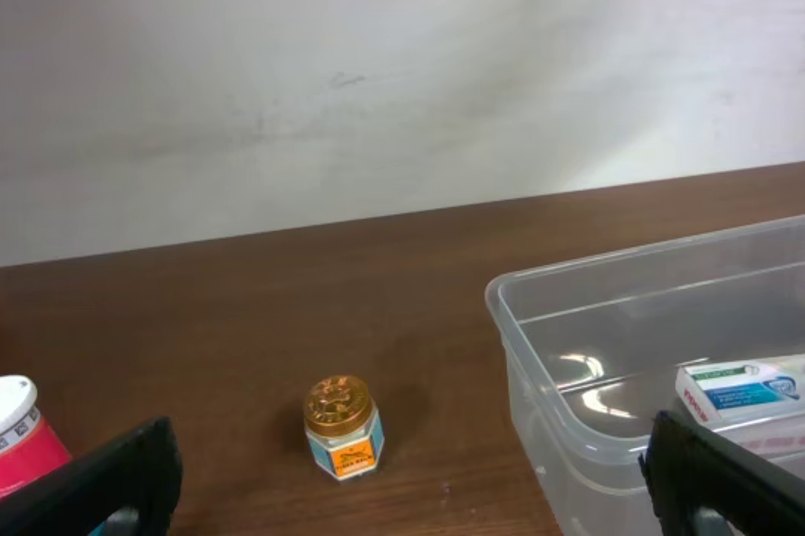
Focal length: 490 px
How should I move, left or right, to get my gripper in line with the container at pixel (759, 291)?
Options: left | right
right
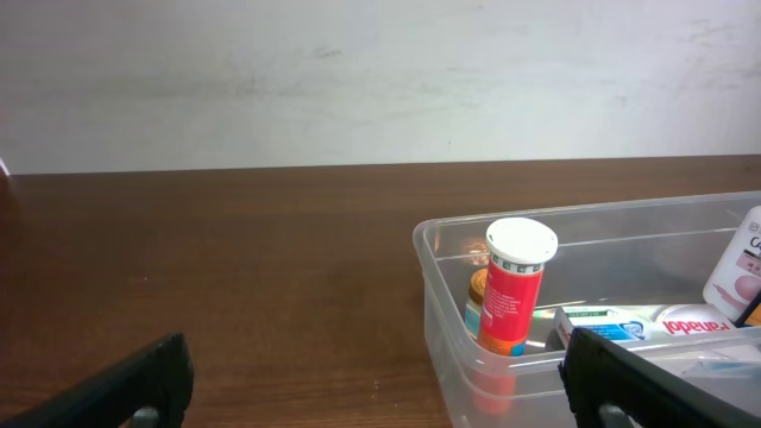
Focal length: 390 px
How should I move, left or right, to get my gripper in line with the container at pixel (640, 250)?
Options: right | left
right
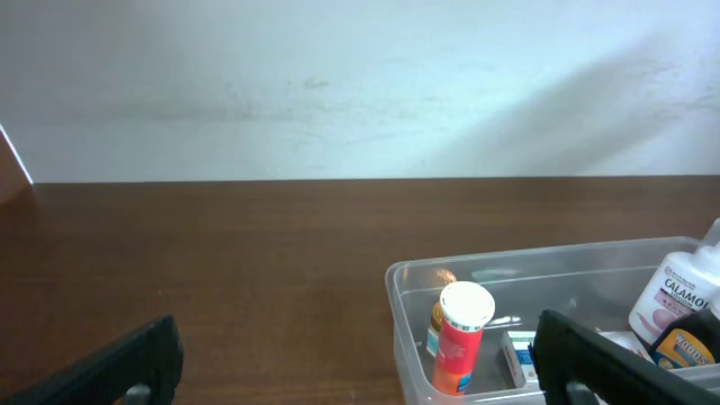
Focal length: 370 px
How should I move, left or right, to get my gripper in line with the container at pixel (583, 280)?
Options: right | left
right
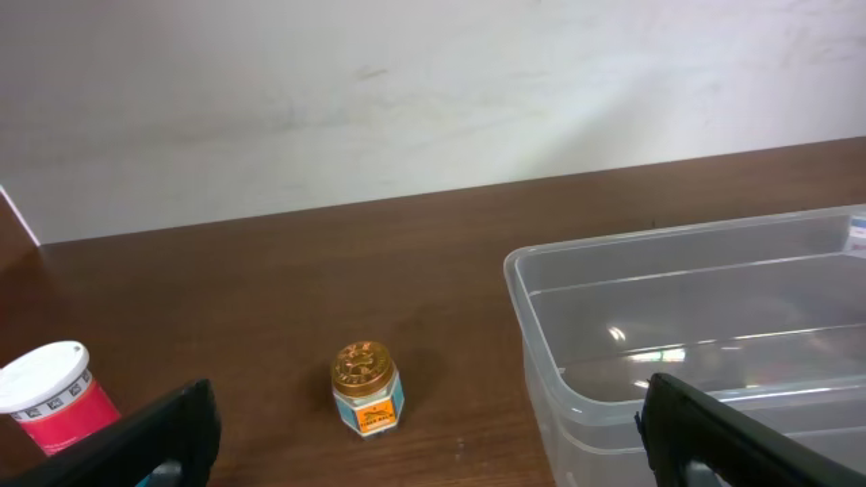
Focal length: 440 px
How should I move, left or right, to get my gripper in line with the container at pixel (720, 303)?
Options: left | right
right
